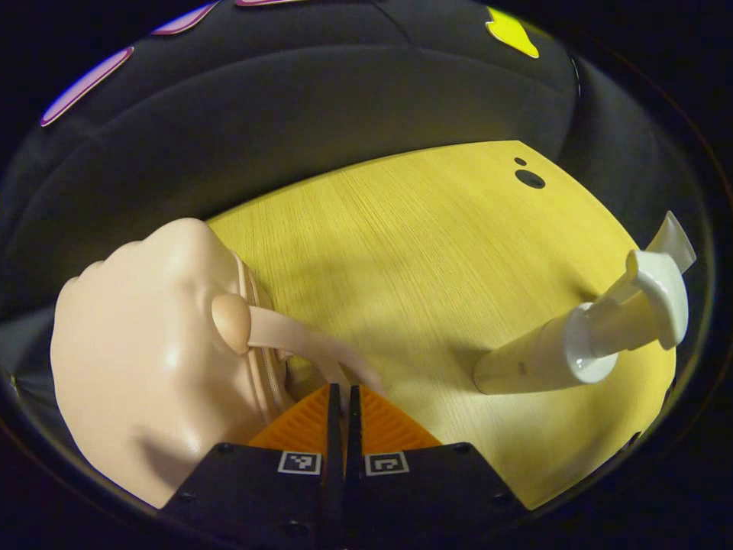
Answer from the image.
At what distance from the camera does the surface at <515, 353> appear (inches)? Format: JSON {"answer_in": 4.6}
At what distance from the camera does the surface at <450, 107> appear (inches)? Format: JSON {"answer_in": 10.5}
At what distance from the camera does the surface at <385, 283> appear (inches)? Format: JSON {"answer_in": 9.0}
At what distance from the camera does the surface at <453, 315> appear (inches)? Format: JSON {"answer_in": 8.1}
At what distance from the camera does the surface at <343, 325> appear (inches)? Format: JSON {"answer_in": 8.2}
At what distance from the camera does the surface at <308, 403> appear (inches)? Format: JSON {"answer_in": 4.3}
